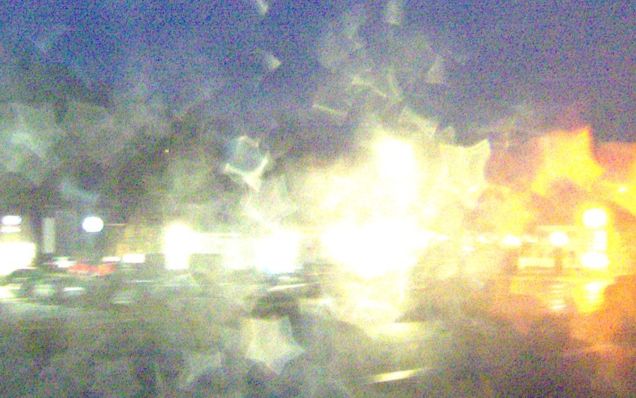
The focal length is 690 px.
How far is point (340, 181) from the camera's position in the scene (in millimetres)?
43653

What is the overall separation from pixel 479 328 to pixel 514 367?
268 centimetres

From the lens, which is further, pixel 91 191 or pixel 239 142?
pixel 239 142

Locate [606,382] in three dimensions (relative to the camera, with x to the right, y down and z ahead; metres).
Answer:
(2.56, 1.60, 6.84)

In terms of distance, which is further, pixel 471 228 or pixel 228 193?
pixel 471 228

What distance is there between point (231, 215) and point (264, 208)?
22.1ft

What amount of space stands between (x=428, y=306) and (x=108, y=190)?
1015 inches

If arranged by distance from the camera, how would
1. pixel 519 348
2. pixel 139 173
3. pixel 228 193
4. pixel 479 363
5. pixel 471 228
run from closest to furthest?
pixel 479 363
pixel 519 348
pixel 139 173
pixel 228 193
pixel 471 228

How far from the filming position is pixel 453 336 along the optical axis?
29.3 ft

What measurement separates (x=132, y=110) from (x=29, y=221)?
2479cm

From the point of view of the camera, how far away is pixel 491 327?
33.0 ft

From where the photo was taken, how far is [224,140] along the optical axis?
3708 cm

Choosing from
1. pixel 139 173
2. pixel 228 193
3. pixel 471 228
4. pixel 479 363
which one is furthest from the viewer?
pixel 471 228

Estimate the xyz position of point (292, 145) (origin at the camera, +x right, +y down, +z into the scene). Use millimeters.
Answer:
(-1662, -3192, 43979)

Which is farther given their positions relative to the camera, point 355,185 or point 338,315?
point 355,185

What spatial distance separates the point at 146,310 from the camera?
9965mm

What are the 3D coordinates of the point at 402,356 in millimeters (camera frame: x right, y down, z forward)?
(857, 1567, 7467)

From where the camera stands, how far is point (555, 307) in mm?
13244

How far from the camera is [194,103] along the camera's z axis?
34.4 m

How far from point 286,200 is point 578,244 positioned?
51.8 meters

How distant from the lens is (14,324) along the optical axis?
837 cm

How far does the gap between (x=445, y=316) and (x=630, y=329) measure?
2439mm

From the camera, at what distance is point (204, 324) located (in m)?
9.53
